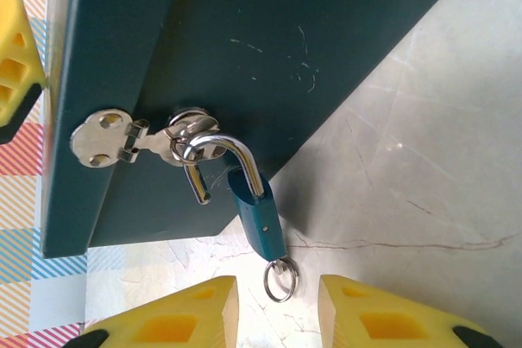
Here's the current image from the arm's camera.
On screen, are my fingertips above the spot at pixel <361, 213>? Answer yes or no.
no
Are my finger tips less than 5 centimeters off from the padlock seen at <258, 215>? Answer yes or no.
yes
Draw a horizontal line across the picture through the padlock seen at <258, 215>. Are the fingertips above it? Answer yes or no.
no
